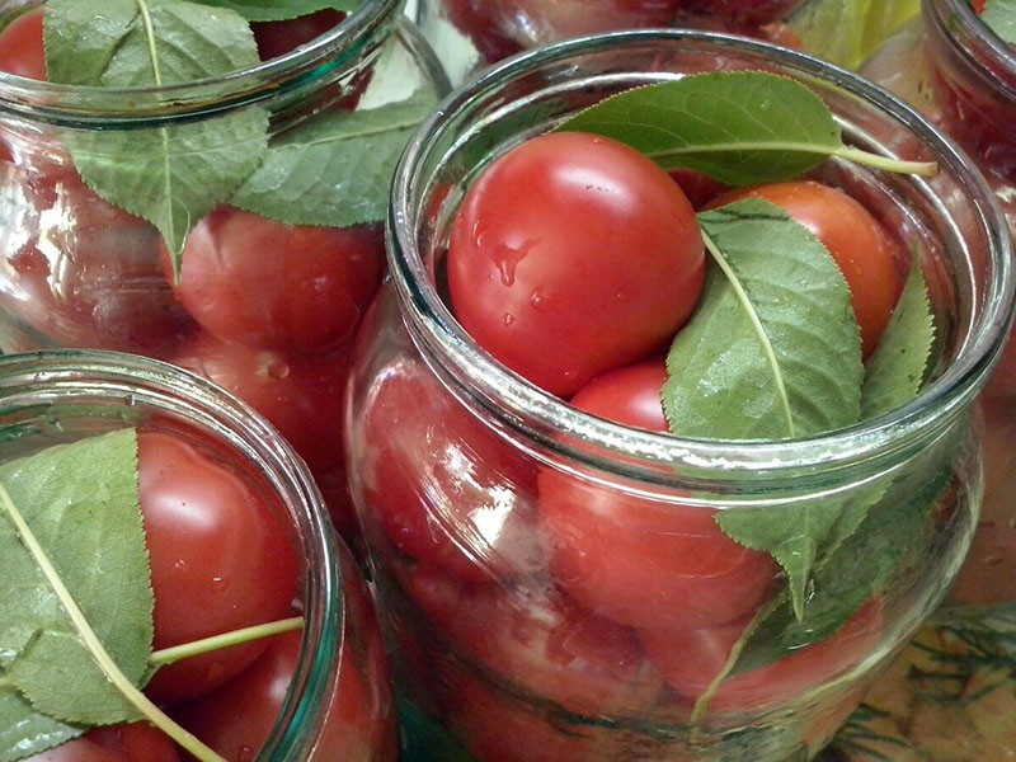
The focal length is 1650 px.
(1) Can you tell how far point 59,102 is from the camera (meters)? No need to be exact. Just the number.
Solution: 0.32
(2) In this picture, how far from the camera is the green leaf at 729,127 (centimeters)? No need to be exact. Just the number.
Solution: 33
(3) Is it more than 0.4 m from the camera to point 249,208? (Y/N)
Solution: N
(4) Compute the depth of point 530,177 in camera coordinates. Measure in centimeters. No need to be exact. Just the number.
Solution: 30
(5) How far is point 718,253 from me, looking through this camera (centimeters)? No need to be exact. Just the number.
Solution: 32
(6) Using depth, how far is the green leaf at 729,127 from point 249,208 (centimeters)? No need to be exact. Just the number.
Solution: 10
